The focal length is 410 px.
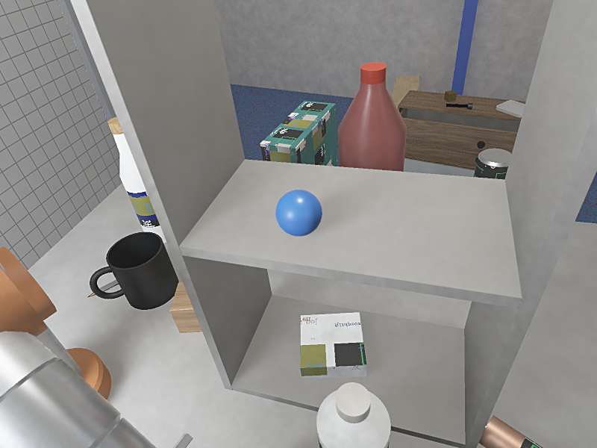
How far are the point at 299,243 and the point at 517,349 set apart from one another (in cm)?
18.9

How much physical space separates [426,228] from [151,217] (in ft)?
1.698

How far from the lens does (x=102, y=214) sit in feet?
2.752

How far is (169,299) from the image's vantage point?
638 mm

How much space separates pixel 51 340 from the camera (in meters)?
0.454

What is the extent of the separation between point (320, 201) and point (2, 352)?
267mm

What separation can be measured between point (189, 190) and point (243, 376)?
27.0 centimetres

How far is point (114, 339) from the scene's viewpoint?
0.589 metres

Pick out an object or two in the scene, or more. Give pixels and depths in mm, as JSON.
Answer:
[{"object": "bottle", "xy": [353, 420], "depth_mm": 339}, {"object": "mug", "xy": [143, 278], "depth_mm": 589}, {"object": "box", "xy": [331, 346], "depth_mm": 503}, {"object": "ball", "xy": [298, 213], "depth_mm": 325}]

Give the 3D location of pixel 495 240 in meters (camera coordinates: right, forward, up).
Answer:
(0.158, 0.326, -0.013)

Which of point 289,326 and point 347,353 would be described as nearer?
point 347,353

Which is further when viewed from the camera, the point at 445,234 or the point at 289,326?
the point at 289,326

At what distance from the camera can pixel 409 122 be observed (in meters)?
1.565

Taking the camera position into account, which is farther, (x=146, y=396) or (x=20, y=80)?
(x=20, y=80)

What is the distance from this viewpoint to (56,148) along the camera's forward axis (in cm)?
75.4

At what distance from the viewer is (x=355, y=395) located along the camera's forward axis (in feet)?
1.143

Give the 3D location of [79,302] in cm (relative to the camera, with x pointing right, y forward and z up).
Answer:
(-35.3, 65.3, -12.6)

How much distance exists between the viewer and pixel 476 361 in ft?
1.382
